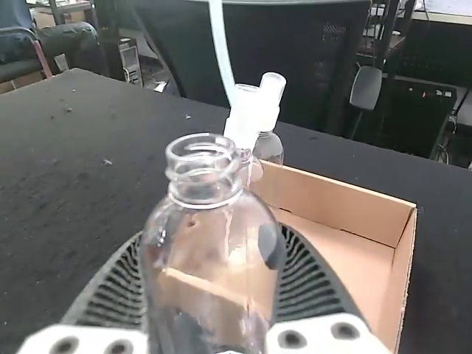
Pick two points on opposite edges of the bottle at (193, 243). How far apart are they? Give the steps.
Actual size ~ 4.7 cm
Edge pixels: (141, 243), (283, 243)
Size in the image = 283 - 141 = 142 px
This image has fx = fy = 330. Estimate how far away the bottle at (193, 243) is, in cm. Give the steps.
Depth = focal length * actual size / size in the image = 330 * 4.7 / 142 = 10.9 cm
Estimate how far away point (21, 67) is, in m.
1.746
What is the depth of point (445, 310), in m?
0.277
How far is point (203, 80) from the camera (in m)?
0.766
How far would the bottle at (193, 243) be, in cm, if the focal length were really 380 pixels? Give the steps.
Depth = focal length * actual size / size in the image = 380 * 4.7 / 142 = 12.6 cm
